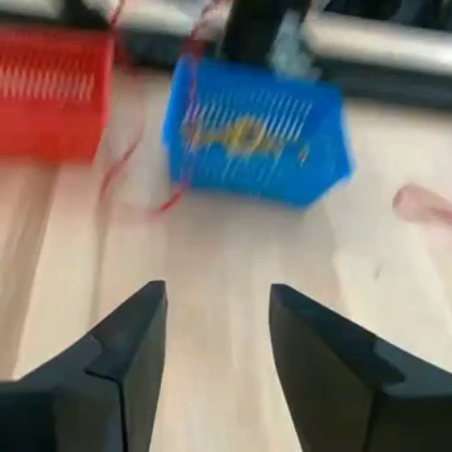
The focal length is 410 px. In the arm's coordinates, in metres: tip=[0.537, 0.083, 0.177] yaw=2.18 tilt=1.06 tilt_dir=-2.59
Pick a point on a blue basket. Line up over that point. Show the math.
Blue basket: at (258, 143)
Spot straight below the gripper: (173, 445)
Offset right in the image ≈ 0.075 m
Offset up in the image ≈ 0.260 m
Image right, in the arm's axes = (cos(yaw), sin(yaw)) = (cos(2.18), sin(2.18)) = (-0.572, 0.820)
Image up, in the arm's axes = (-sin(yaw), cos(yaw)) = (-0.820, -0.572)
Move = offset right × image right + offset up × image up = 0.075 × (-0.572, 0.820) + 0.260 × (-0.820, -0.572) = (-0.256, -0.087) m
Goal = tip + move = (0.537, 0.083) + (-0.256, -0.087) = (0.281, -0.004) m
Distance to move = √((-0.256)² + (-0.087)²) = 0.270 m
Lined up before the move (within 0.02 m)? 0.270 ≥ 0.02, so no
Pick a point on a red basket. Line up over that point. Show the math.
Red basket: at (6, 93)
Spot straight below the gripper: (173, 445)
Offset right in the image ≈ -0.168 m
Offset up in the image ≈ 0.290 m
Image right, in the arm's axes = (cos(yaw), sin(yaw)) = (cos(2.18), sin(2.18)) = (-0.572, 0.820)
Image up, in the arm's axes = (-sin(yaw), cos(yaw)) = (-0.820, -0.572)
Move = offset right × image right + offset up × image up = -0.168 × (-0.572, 0.820) + 0.290 × (-0.820, -0.572) = (-0.142, -0.304) m
Goal = tip + move = (0.537, 0.083) + (-0.142, -0.304) = (0.395, -0.221) m
Distance to move = √((-0.142)² + (-0.304)²) = 0.336 m
Lined up before the move (within 0.02 m)? 0.336 ≥ 0.02, so no
